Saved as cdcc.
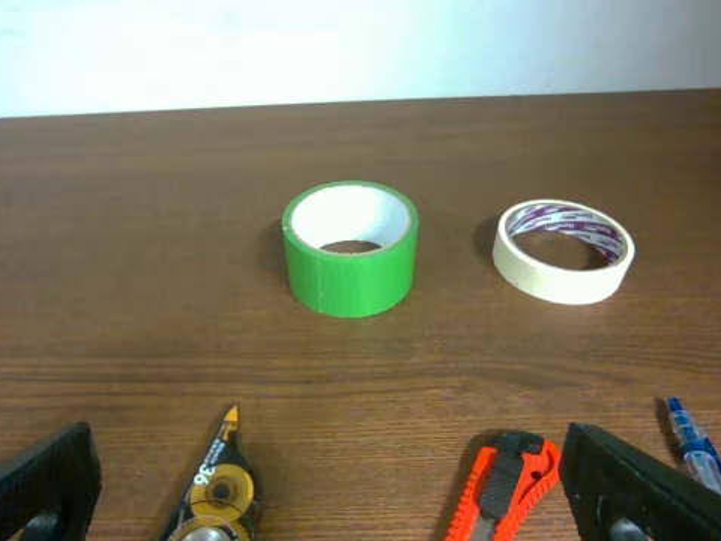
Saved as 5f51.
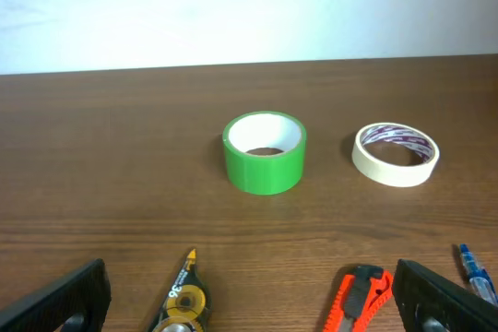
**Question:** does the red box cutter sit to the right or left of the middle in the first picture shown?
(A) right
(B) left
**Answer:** A

